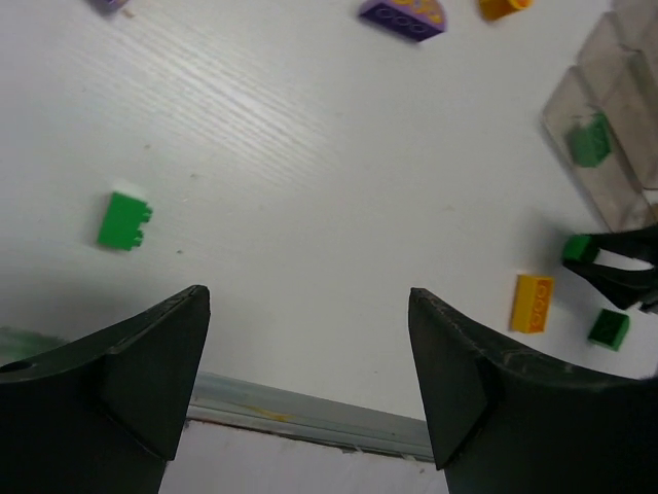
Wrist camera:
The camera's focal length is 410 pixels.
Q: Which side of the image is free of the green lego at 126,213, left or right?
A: right
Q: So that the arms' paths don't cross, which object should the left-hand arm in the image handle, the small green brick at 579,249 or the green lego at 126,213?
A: the green lego
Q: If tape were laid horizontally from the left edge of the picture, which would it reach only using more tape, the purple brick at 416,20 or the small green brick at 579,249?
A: the small green brick
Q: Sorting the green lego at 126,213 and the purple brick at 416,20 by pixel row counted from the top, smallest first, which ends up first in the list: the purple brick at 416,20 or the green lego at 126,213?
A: the purple brick
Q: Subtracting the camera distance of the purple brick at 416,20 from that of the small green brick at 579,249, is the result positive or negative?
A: positive
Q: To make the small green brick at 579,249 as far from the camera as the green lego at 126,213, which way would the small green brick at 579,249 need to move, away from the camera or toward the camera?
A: toward the camera
